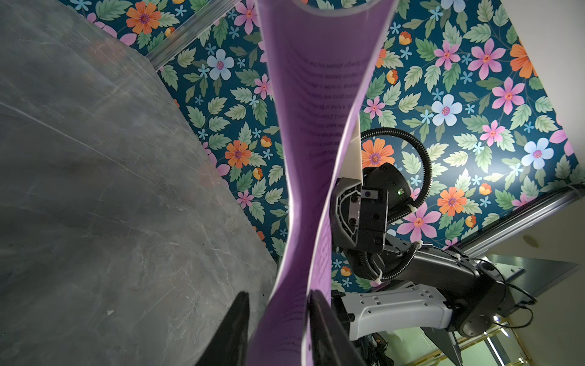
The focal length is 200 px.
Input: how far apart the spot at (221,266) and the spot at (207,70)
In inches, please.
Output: approximately 21.6 inches
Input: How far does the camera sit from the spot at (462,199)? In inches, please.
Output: approximately 26.2 inches
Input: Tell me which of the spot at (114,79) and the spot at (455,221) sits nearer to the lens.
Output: the spot at (114,79)
